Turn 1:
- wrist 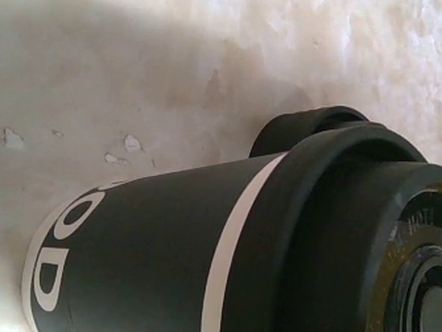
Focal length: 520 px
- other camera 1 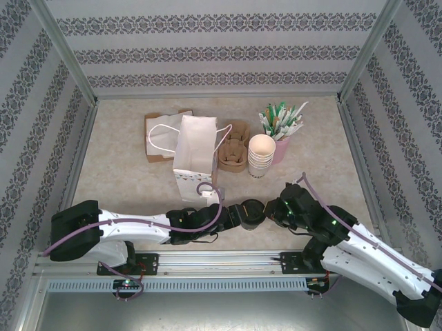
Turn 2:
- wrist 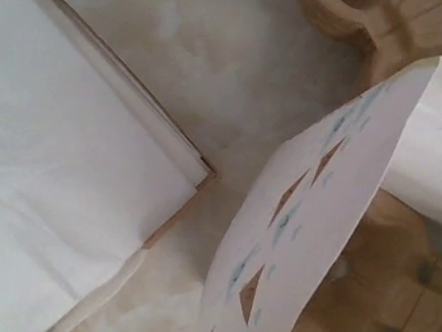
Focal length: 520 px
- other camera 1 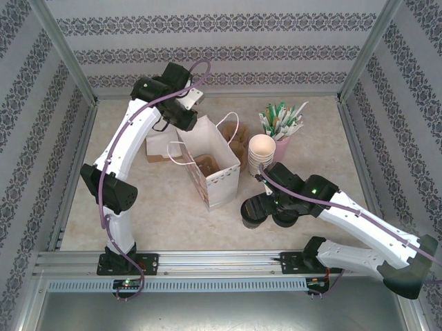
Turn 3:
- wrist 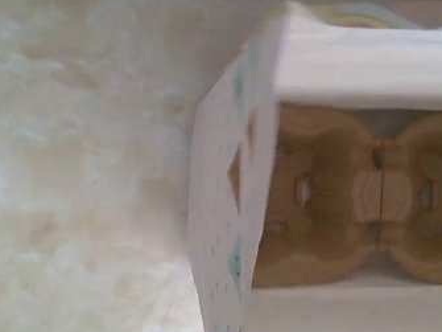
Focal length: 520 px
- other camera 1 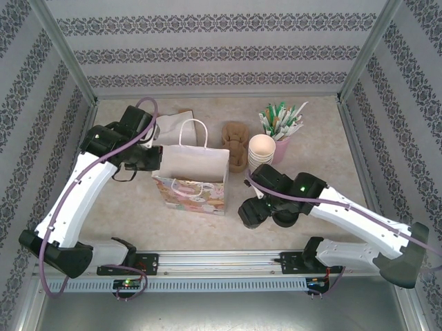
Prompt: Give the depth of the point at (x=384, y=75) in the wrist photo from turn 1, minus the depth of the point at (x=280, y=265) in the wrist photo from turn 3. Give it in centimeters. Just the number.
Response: 7.2

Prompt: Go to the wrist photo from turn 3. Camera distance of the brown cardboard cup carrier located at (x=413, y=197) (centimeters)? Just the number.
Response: 31.0

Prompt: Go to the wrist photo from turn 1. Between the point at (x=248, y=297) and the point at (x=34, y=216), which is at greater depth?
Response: point at (x=34, y=216)

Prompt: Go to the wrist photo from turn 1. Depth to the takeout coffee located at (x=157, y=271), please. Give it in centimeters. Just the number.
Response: 10.9

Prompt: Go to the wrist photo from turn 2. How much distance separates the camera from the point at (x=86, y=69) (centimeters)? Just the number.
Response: 30.3

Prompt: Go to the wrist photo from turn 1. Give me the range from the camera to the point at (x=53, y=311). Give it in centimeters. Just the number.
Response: 14.4

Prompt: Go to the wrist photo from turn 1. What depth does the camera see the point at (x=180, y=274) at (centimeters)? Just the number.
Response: 10.3

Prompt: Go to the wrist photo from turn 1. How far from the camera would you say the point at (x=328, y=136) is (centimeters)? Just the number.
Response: 10.6

